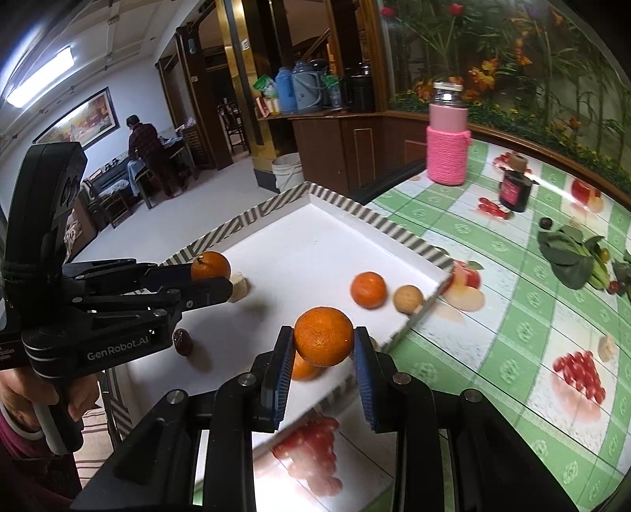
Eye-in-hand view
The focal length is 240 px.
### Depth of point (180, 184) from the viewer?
Point (180, 184) sits about 289.7 cm away.

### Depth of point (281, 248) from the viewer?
Point (281, 248) sits about 28.8 cm away.

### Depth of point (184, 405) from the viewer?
Point (184, 405) sits about 6.2 cm away.

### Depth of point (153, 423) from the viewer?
Point (153, 423) sits about 5.0 cm away.

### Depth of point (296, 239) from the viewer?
Point (296, 239) sits about 29.5 cm away.

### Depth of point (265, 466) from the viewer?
Point (265, 466) sits about 13.3 cm away.

